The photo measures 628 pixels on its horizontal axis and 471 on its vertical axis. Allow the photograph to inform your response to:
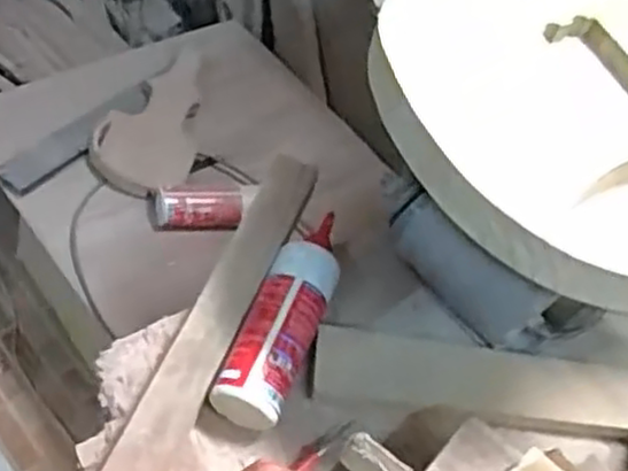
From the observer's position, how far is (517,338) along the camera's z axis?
0.850 m

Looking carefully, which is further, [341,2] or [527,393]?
[341,2]

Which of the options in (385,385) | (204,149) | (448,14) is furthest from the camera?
(204,149)

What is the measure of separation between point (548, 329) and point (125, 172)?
756mm

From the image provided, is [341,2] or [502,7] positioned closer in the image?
[502,7]

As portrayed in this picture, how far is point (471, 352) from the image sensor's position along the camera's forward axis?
0.803 m

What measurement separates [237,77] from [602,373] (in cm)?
95.2

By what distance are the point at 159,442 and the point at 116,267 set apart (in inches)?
23.49

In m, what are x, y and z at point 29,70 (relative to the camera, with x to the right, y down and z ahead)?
(-0.557, -0.323, 1.530)

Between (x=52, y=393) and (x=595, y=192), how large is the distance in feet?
3.857

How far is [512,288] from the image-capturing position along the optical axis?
0.566 m

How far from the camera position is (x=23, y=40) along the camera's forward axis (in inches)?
59.57

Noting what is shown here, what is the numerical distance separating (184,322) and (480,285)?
0.319 m

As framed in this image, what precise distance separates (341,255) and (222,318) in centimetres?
15.9

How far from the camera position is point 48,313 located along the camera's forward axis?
5.074 ft

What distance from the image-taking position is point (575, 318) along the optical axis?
2.645ft

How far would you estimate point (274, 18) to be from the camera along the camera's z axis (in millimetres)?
1575

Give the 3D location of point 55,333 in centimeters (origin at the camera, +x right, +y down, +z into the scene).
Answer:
(-51.0, 19.3, 153.2)

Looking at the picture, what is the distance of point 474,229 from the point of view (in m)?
0.558

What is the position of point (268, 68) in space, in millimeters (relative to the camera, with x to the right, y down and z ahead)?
(-94, -326, 1593)

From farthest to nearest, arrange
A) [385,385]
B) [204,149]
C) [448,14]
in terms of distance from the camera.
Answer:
[204,149], [385,385], [448,14]

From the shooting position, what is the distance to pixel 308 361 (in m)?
0.779

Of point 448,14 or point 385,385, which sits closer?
point 448,14
